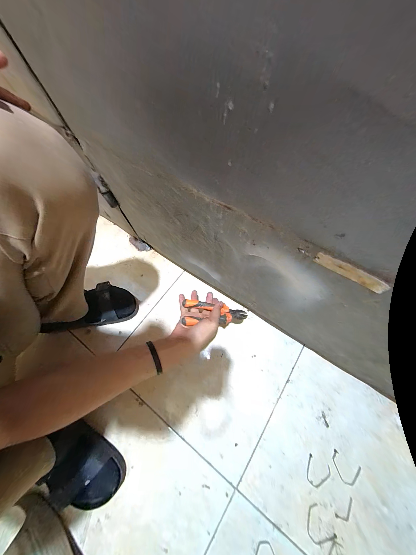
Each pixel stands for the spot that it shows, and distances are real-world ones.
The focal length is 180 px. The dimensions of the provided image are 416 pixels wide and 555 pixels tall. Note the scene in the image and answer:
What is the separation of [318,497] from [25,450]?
0.541 m

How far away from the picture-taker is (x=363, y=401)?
0.434 metres

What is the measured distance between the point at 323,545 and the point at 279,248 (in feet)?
1.890

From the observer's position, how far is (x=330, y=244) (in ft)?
0.599

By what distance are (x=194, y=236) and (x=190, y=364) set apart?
1.060 feet

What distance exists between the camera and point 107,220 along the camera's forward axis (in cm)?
66.8

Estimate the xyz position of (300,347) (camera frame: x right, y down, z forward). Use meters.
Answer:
(0.248, 0.187, 0.489)

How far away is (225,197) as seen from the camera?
0.692 ft

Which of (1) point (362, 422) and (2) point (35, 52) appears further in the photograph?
(1) point (362, 422)

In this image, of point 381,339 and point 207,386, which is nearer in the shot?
point 381,339

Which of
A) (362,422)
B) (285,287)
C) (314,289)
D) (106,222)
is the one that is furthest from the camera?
(106,222)

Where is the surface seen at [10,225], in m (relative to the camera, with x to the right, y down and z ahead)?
(-0.189, -0.049, 0.175)

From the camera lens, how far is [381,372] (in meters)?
0.331

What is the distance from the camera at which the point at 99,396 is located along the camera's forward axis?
0.267 metres

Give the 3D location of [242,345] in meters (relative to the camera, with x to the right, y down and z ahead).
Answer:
(0.093, 0.181, 0.489)

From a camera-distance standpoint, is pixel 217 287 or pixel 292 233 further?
pixel 217 287

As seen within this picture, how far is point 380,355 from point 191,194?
381 mm

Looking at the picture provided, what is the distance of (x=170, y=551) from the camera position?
347 mm

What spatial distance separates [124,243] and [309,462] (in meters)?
0.759

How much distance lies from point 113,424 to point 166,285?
358 millimetres

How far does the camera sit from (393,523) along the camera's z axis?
0.355 m

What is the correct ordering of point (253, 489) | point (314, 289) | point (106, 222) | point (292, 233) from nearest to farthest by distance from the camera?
point (292, 233) < point (314, 289) < point (253, 489) < point (106, 222)

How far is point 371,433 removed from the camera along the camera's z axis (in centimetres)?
40.9
